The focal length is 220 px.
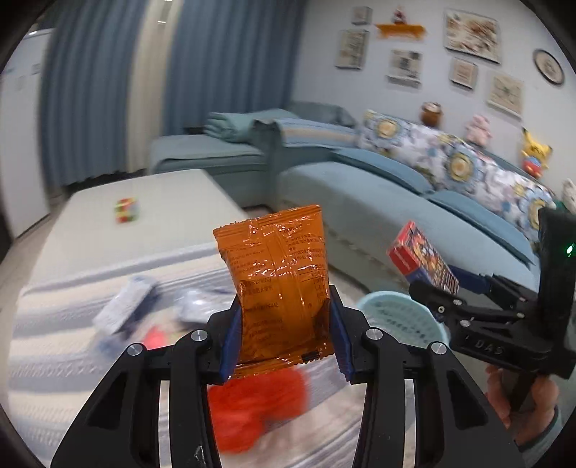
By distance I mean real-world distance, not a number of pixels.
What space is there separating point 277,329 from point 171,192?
0.800 metres

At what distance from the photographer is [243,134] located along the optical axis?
4.564 feet

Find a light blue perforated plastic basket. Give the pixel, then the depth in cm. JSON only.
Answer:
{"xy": [403, 316], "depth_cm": 53.4}

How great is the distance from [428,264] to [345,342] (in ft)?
0.430

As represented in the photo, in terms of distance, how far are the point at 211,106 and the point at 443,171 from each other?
6.772ft

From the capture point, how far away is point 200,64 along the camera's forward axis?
4.950ft

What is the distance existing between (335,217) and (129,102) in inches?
78.67

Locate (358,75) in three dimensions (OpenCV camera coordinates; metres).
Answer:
(0.632, -1.465, 1.537)

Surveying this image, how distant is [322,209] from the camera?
1.058m

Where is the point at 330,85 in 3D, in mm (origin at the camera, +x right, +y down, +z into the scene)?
(418, -1526, 1807)

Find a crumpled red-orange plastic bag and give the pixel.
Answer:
[256,406]

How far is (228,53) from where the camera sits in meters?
1.579

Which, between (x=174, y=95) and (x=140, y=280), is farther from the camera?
(x=174, y=95)

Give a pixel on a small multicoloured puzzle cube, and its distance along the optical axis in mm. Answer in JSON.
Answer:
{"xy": [126, 210], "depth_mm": 520}

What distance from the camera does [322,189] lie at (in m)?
1.035

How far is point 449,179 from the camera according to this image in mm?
991

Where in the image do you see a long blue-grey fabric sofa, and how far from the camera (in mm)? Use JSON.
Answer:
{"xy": [378, 201], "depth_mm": 867}

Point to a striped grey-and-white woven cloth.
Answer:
(53,352)

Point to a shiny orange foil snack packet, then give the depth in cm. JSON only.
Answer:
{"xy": [277, 284], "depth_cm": 11.5}

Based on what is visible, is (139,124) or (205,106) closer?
(139,124)

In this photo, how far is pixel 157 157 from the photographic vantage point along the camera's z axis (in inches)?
40.55

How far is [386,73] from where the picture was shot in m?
1.324
